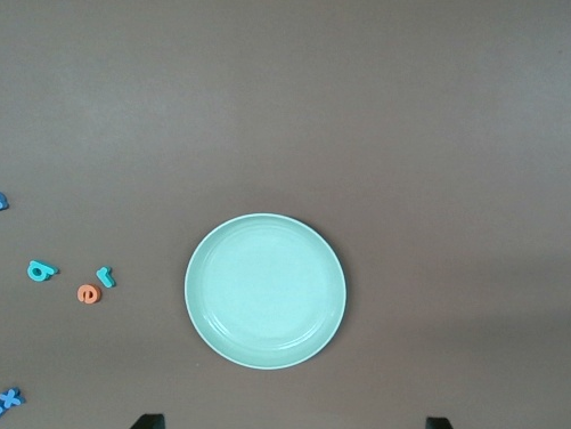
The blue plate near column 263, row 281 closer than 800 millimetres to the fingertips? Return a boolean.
True

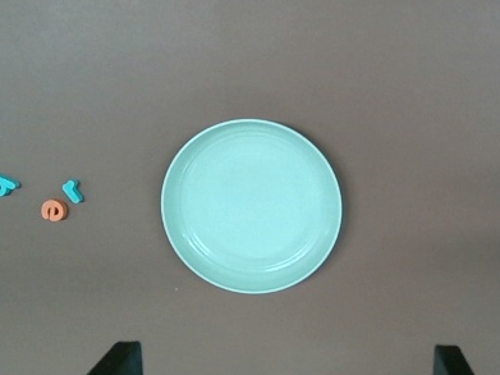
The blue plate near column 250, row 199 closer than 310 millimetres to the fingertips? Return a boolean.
False

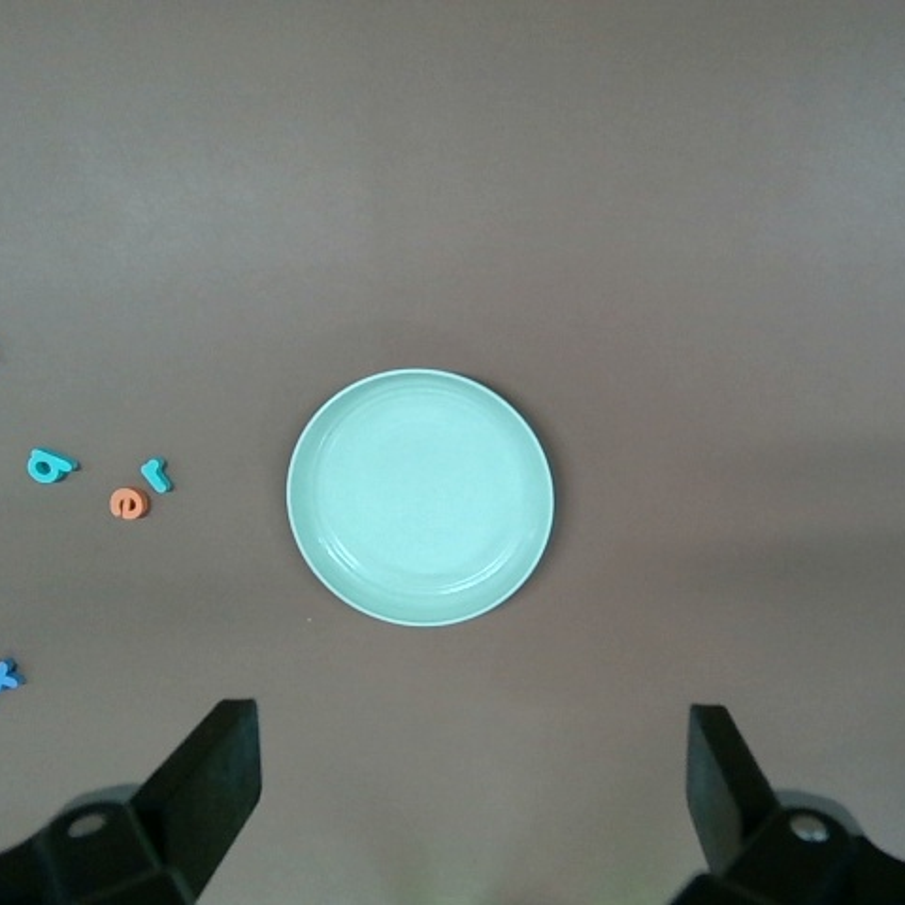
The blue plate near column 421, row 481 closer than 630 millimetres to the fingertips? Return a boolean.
True

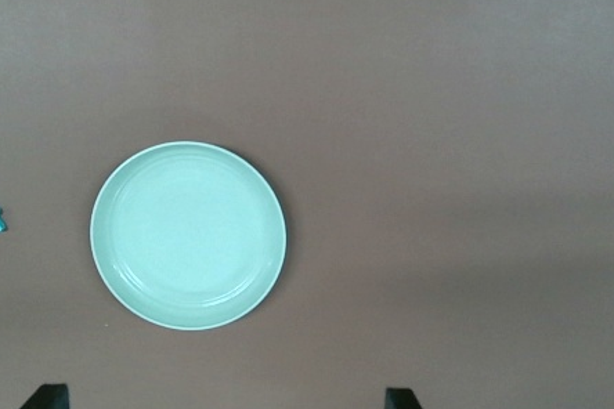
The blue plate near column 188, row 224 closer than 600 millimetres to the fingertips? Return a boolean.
True

